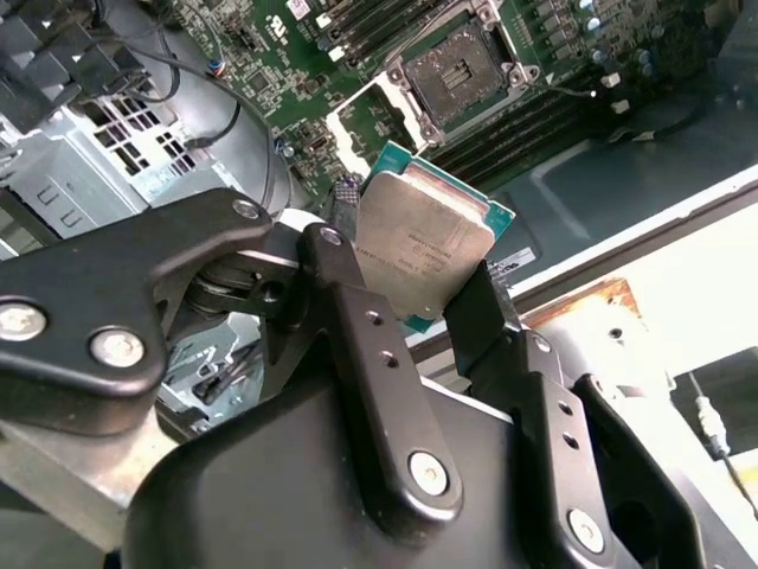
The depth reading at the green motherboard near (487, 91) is 33.5 centimetres.
